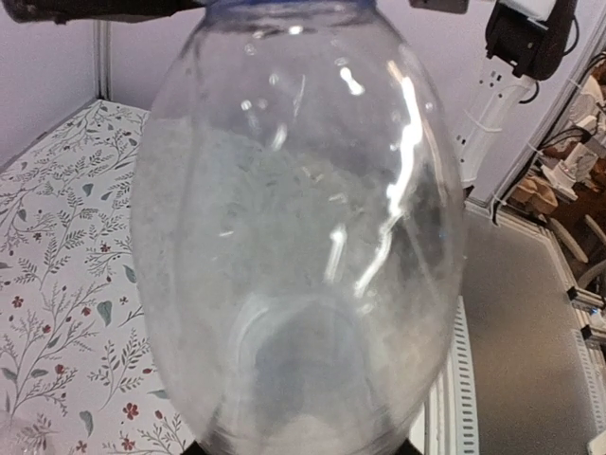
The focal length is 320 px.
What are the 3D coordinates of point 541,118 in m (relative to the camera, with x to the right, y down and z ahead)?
(0.528, -0.231, 0.546)

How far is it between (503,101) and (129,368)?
53.4 centimetres

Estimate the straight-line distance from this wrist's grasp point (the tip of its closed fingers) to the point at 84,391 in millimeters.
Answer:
298

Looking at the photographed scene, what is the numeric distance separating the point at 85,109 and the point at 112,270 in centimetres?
46.2

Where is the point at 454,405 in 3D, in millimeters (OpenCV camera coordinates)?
(202, 237, 343)

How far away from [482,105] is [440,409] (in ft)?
1.286

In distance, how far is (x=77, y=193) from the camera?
424 mm

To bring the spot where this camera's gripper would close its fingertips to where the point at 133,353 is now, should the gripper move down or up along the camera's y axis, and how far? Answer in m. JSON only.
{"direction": "down", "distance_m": 0.088}

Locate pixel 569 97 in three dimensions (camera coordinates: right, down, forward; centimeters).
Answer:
(57.3, -26.9, 48.4)

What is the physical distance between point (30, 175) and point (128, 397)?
0.418 m

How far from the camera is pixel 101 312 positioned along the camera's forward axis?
31.8 centimetres

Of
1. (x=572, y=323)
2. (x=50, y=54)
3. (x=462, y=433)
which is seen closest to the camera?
(x=462, y=433)

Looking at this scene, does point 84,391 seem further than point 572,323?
No

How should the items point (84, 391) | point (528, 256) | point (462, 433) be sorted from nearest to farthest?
point (84, 391) → point (462, 433) → point (528, 256)

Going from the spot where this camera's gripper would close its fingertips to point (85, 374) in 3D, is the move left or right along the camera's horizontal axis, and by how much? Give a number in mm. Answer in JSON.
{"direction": "left", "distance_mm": 226}

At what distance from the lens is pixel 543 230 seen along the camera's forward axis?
0.755 metres

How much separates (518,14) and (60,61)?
31.45 inches

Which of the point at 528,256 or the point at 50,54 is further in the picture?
the point at 528,256

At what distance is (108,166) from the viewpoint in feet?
1.590

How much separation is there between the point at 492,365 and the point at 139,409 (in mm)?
477

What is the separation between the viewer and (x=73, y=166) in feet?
1.514

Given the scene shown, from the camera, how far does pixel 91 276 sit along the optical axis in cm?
34.4

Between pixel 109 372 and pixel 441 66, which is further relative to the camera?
pixel 441 66

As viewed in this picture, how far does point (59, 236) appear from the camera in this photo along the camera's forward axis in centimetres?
36.5

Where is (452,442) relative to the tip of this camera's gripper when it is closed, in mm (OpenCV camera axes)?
(187, 217, 211)

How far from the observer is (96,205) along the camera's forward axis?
42.2 centimetres

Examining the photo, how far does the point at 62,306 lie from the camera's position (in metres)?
0.304
